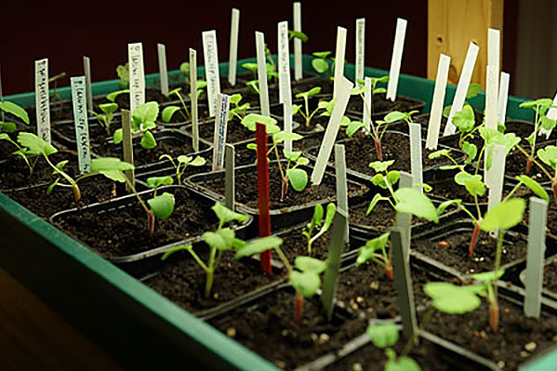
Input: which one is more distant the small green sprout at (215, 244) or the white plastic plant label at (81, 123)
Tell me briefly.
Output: The white plastic plant label is further away.
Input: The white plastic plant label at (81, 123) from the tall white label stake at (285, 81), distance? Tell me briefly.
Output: Just about 8.2 inches.
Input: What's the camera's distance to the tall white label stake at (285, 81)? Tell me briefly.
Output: The depth is 42.4 inches.
